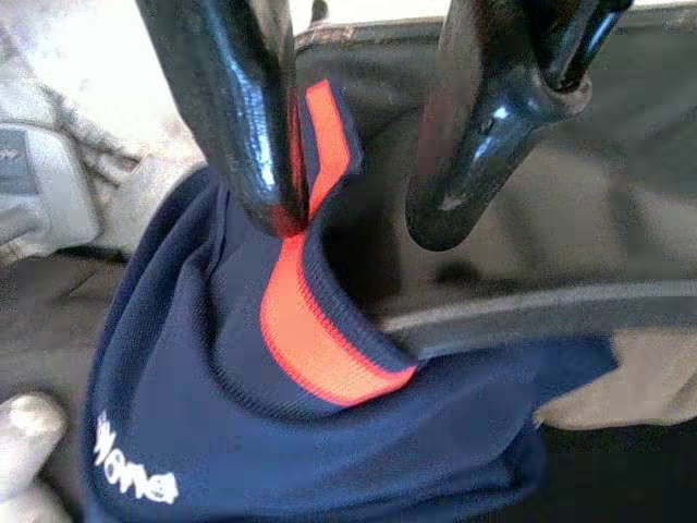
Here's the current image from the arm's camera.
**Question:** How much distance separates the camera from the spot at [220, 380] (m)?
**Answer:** About 0.107 meters

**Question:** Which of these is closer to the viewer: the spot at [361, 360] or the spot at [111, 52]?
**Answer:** The spot at [361, 360]

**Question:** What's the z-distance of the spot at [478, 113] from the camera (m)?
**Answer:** About 0.062 meters

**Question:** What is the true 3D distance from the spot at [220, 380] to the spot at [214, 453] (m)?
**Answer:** About 0.023 meters

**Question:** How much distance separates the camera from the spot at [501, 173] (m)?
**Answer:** About 0.069 meters

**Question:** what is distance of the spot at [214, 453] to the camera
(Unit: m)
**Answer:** About 0.114 meters

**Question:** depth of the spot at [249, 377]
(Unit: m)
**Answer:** About 0.096 meters

